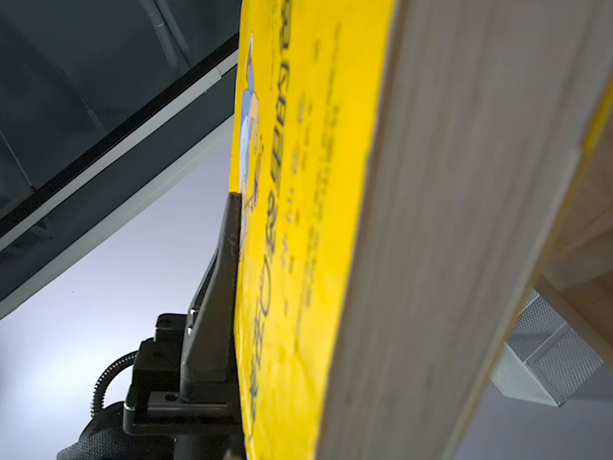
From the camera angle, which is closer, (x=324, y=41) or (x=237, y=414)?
(x=324, y=41)

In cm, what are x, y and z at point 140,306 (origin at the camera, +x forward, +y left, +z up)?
(69.8, 30.1, -13.2)

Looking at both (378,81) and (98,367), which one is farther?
(98,367)

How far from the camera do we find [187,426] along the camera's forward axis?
0.173 metres

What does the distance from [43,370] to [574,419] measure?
863mm

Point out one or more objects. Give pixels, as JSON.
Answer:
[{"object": "cover", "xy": [297, 222]}]

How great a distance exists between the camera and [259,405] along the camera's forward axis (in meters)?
0.090

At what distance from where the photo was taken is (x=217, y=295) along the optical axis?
0.579ft

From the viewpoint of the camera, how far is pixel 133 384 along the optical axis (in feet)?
0.610

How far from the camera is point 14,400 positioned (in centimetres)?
65.2

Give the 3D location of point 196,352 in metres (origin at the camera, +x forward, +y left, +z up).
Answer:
(0.171, 0.049, -0.051)

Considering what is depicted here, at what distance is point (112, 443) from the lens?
23.4 centimetres

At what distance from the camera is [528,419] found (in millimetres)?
582

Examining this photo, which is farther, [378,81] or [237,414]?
[237,414]

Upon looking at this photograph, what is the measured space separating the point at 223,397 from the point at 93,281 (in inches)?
25.74

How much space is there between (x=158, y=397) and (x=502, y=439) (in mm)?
577

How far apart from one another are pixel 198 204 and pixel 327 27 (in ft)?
2.409

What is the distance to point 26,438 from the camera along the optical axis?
2.068 ft
